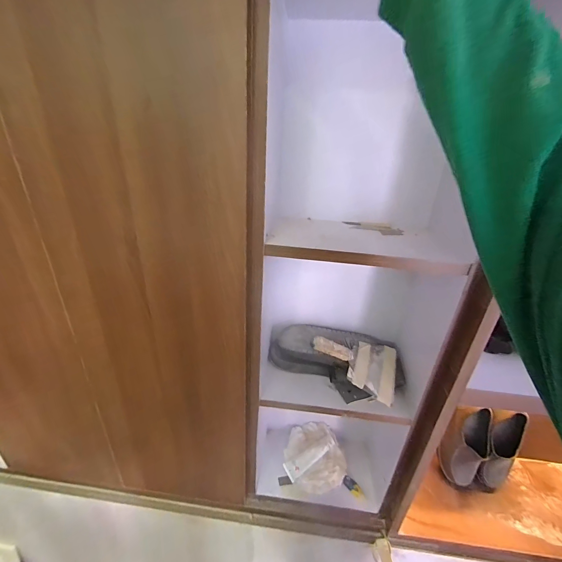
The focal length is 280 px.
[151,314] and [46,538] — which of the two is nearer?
[151,314]

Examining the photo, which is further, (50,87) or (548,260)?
(50,87)

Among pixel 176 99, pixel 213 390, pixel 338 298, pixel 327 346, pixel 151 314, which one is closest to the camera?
pixel 176 99

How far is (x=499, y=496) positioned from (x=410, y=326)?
59.4 centimetres

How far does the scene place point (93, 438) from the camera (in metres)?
0.710

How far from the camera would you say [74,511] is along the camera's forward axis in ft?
2.809

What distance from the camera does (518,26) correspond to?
0.563 ft

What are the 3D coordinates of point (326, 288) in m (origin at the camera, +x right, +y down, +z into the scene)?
(0.114, 0.019, 0.694)

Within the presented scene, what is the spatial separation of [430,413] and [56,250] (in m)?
0.741

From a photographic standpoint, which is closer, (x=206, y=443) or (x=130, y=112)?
(x=130, y=112)

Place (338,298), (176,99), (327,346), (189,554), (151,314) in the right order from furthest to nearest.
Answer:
(189,554)
(338,298)
(327,346)
(151,314)
(176,99)

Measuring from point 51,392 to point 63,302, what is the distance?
304 millimetres

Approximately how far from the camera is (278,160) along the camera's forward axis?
573 mm

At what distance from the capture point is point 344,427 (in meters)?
0.895

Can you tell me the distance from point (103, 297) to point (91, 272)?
50 millimetres

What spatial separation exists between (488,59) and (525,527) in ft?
3.560

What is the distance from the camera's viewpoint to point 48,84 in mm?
367

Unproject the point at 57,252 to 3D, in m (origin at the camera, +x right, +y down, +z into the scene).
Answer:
(-0.380, -0.049, 0.473)

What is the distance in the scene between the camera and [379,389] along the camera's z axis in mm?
582

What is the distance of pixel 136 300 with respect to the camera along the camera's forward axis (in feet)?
1.627

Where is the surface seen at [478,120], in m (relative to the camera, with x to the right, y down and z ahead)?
(0.131, -0.106, 0.185)

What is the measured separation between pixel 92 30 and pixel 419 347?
75.9 cm

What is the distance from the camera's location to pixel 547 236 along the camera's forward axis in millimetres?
182
